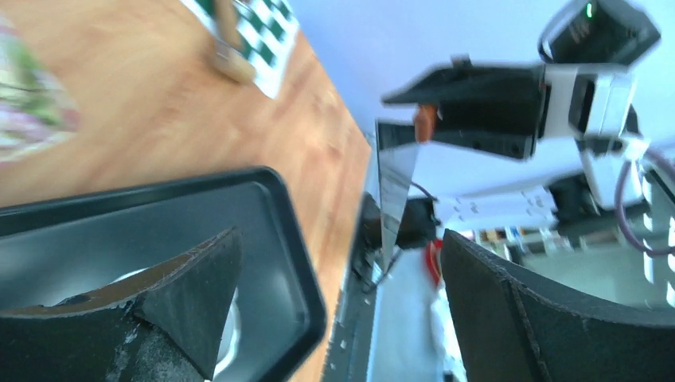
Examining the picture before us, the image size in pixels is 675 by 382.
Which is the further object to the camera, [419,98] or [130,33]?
[130,33]

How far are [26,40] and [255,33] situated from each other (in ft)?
1.05

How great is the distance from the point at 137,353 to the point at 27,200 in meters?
0.24

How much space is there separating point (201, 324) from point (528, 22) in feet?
2.50

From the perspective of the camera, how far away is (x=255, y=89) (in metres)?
0.50

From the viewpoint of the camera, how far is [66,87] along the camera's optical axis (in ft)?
0.92

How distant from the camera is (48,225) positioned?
0.809 feet

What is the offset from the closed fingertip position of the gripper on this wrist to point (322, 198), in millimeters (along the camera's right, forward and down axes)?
(-35, 438, -10)

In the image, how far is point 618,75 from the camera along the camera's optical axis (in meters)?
0.23

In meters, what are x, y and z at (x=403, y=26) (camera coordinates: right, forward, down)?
(0.119, 0.690, -0.338)

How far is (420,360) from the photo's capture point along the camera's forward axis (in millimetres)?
774

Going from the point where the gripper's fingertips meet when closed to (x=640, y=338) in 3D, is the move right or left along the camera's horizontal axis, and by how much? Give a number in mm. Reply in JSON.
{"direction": "right", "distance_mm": 44}

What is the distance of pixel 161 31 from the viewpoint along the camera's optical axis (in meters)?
0.38

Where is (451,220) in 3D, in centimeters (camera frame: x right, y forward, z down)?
(18.5, 59.0, 4.5)

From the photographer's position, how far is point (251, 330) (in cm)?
38.3

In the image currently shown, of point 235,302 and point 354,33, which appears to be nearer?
point 235,302

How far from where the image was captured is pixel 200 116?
400 mm

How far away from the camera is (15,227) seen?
0.743 ft

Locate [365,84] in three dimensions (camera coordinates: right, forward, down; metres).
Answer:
(0.050, 0.790, -0.252)

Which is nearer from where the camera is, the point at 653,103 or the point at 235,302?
the point at 235,302

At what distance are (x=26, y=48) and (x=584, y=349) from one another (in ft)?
1.24

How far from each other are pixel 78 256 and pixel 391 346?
560 millimetres

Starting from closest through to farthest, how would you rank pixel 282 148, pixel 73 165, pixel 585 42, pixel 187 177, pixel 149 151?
1. pixel 73 165
2. pixel 585 42
3. pixel 149 151
4. pixel 187 177
5. pixel 282 148

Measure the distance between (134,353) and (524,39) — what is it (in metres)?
0.79

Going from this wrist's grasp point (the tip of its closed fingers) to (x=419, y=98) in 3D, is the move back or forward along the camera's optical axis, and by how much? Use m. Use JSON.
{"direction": "forward", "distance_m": 0.142}

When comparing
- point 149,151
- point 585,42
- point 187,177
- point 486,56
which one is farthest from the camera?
point 486,56

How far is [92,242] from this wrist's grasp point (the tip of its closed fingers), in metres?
0.23
